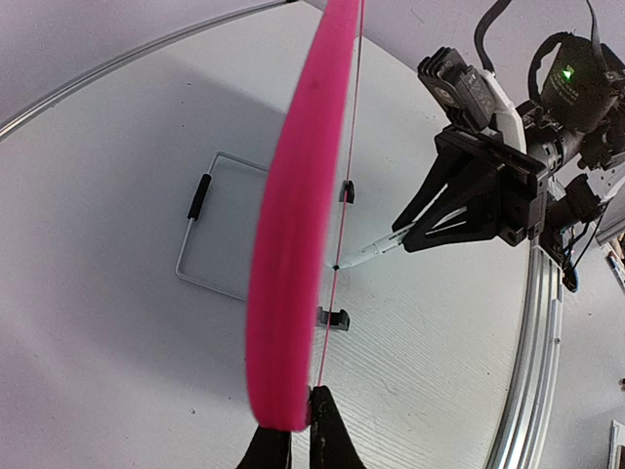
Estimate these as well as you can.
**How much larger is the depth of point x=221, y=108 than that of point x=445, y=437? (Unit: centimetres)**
11.2 centimetres

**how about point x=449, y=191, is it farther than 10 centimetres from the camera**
yep

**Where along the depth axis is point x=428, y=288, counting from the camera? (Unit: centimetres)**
38.5 centimetres

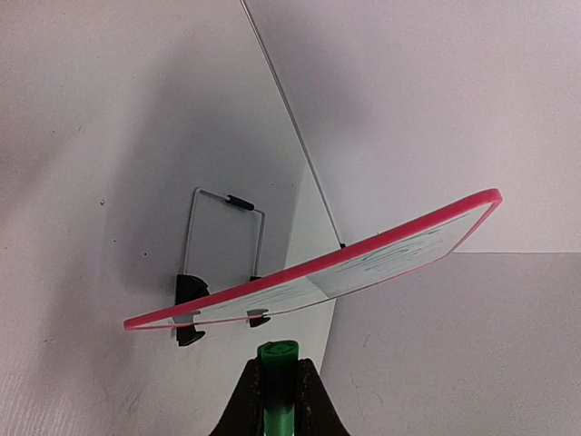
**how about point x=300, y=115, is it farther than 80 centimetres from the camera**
nope

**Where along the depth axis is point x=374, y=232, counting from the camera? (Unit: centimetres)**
91.7 centimetres

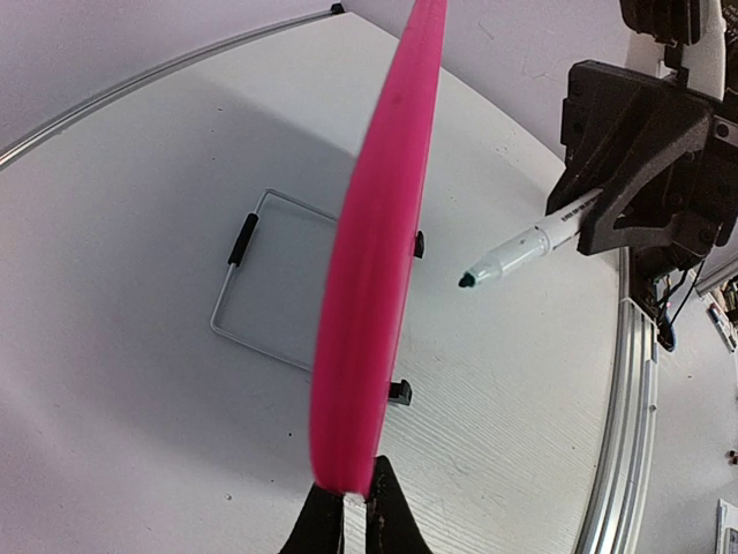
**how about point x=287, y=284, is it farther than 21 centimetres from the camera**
yep

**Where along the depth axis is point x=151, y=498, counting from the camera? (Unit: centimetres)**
21.3 centimetres

